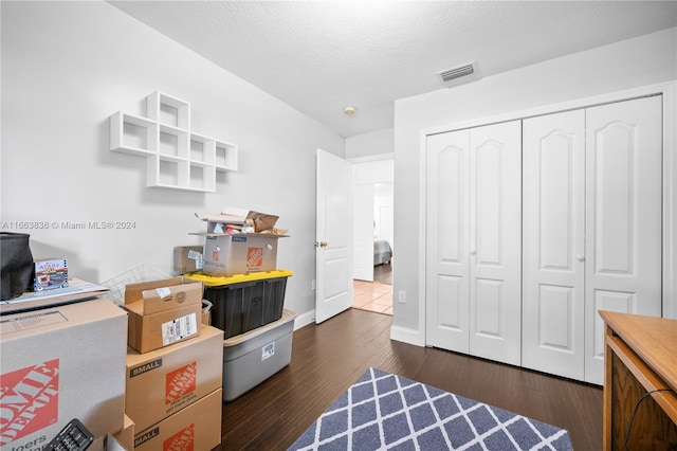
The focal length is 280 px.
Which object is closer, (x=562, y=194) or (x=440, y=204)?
(x=562, y=194)

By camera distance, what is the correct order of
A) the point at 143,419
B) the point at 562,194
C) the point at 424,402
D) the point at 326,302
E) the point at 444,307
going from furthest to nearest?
the point at 326,302, the point at 444,307, the point at 562,194, the point at 424,402, the point at 143,419

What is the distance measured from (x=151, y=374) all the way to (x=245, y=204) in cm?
156

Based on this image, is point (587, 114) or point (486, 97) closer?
point (587, 114)

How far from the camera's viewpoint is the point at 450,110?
2.62m

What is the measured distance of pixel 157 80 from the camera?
75.0 inches

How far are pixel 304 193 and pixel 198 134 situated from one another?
1421 millimetres

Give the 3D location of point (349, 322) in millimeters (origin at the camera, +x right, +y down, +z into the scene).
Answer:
(134, 1167, 3373)

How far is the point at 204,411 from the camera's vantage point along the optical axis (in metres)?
1.42

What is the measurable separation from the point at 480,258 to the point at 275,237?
5.84 ft

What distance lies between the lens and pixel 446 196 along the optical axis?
2.62 m

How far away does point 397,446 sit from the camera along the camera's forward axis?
1457 mm

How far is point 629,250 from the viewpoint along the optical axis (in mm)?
1959

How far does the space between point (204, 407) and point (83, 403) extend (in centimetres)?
70

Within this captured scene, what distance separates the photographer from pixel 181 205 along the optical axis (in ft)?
6.73

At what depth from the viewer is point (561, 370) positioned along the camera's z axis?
2.16m

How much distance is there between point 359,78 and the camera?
251 centimetres

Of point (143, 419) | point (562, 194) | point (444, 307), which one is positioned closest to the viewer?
point (143, 419)

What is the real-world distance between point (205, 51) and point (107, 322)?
80.7 inches

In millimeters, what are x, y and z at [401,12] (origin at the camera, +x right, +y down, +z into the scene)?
(387, -1311, 1721)

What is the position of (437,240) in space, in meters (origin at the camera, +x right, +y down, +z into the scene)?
(0.94, 0.15, 2.66)

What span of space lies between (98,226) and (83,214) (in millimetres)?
97

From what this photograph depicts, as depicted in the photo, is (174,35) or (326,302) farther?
(326,302)
